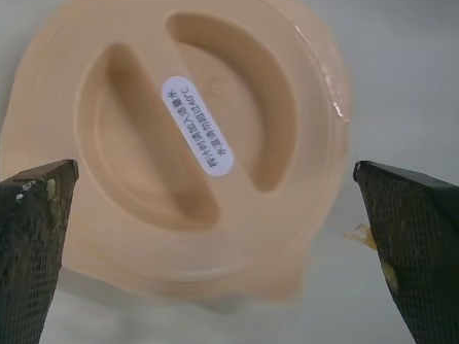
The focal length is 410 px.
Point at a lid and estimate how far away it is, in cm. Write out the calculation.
Location: (180, 122)
Opposite edges: (12, 93), (345, 151)
Apparent size = sqrt((345 - 12)^2 + (151 - 93)^2) = 338 px
Real size: about 12.0 cm
Depth = focal length * real size / apparent size = 410 * 12.0 / 338 = 14.6 cm
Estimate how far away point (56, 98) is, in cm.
13.8
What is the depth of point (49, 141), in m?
0.135
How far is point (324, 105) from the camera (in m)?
0.155
